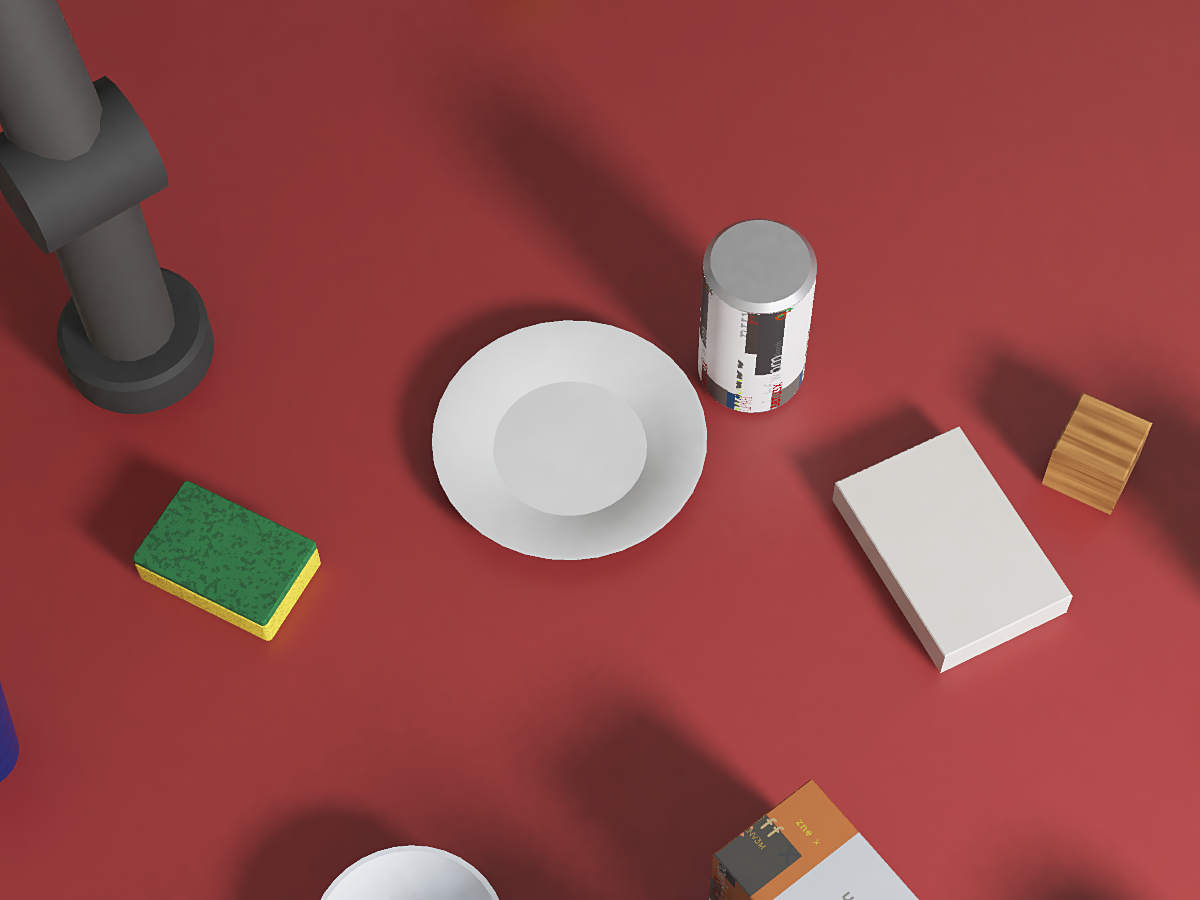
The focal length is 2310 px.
Query: Tell me the distance between the can at <755, 314> and the box at <951, 548>. Use meters. A rough figure will do. Answer in JSON.
Result: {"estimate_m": 0.2}
Query: Tell me the distance between the cube at <1096, 453> and the sponge at <227, 560>. Use meters. A rough figure will do. Answer in JSON.
Result: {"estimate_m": 0.5}
Query: Tell me the distance between the spot at <280, 541> and the spot at <777, 493>. Use meters. A rough figure will do. Answer in JSON.
Result: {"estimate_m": 0.3}
Query: Tell me the distance between the spot at <355, 379> and the spot at <1087, 58>. Use meters. A rough figure will do. Answer in JSON.
Result: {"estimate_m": 0.5}
Query: Tell me the distance between the spot at <730, 502> and the spot at <615, 274>. Use meters. A rough figure will do. Answer in JSON.
Result: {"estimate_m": 0.2}
Query: Give the depth of the sponge at <227, 560> relative to the camera. Use meters. A rough figure will do. Answer in JSON.
Result: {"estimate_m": 1.4}
